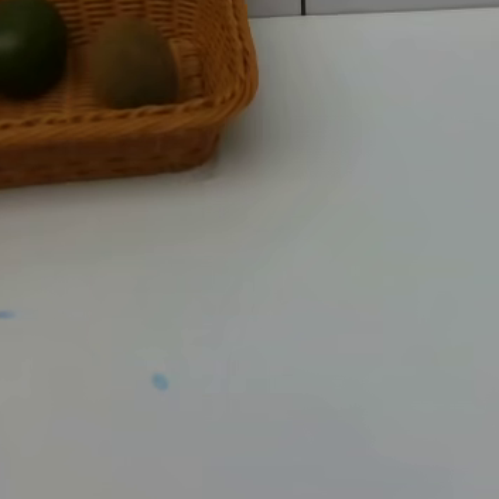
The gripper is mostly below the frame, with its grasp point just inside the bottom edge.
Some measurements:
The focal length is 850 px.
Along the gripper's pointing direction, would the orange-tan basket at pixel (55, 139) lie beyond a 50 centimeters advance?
No.
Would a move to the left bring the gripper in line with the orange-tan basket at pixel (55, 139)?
Yes.
